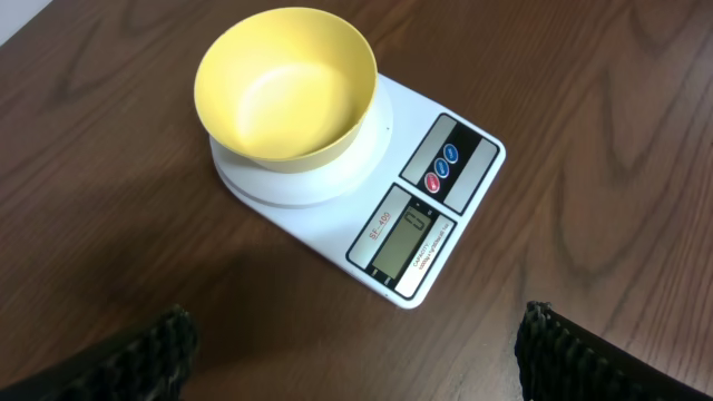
How far in front of the tool tip does the pale yellow bowl at (285, 77) sit along the gripper's pointing direction, ignoring sideways offset?
(a) 0.411 m (b) 0.769 m (c) 0.118 m (d) 0.220 m
=> d
Looking at the image, how far left or right of the fingertips is the white scale at (380, 207)?
=> Right: 0.016 m
Should the jaws be shifted right to match up with the pale yellow bowl at (285, 77)?
(a) Yes (b) No
=> b
Vertical offset of the pale yellow bowl at (285, 77) w.r.t. gripper axis, end-effector frame.
(a) down: 0.035 m (b) up: 0.035 m
=> b
What distance along the pointing axis separates the jaws from the white scale at (380, 207)?
(a) 0.343 m (b) 0.164 m
=> b
